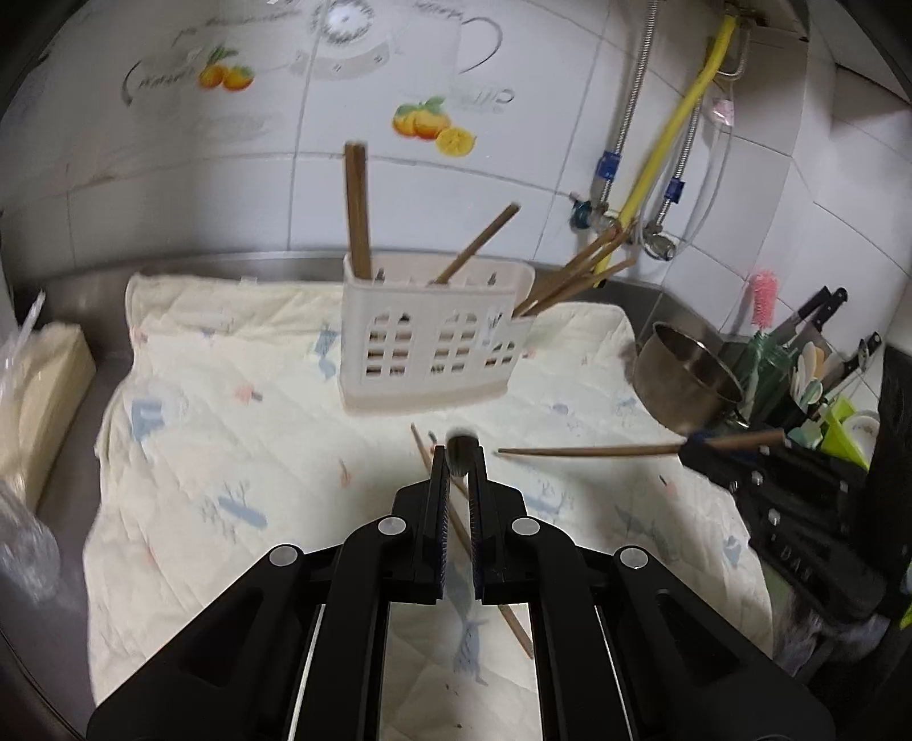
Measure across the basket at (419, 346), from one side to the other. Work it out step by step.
Actual span ≈ 15.5 cm
Edge pixels: (435, 407), (437, 254)
Span in the image = √((437 − 435)² + (407 − 254)²) = 153 px
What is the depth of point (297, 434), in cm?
29.9
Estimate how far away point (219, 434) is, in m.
0.27
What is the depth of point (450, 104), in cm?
31.0
